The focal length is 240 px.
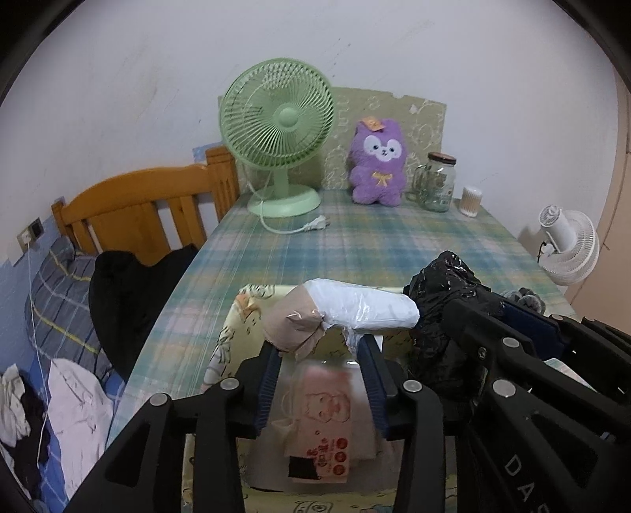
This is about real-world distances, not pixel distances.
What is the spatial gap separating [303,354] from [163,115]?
732mm

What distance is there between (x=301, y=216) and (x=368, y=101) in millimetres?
345

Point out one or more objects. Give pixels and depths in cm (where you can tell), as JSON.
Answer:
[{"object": "white roll", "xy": [366, 307], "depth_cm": 11.5}, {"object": "bed", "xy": [71, 300]}, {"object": "pink packet", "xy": [323, 418], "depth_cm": 15.6}]

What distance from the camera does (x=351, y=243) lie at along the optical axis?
0.417m

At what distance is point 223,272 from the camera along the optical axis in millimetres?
354

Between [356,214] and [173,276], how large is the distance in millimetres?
579

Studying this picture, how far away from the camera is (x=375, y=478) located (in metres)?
0.140

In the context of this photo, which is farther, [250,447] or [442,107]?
[442,107]

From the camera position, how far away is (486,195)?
24.02 inches

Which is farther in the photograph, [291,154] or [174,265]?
[174,265]

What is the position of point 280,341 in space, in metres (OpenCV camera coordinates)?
(-0.017, 0.029, 0.105)

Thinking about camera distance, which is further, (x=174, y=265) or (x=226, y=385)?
(x=174, y=265)

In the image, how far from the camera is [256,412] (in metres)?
0.069

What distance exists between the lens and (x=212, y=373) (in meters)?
0.124

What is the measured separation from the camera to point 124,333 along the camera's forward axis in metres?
0.499

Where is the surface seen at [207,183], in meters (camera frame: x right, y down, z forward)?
(-0.301, -0.251, 0.576)

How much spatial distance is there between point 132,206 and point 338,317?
2.726 feet

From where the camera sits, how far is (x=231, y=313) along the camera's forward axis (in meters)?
0.161
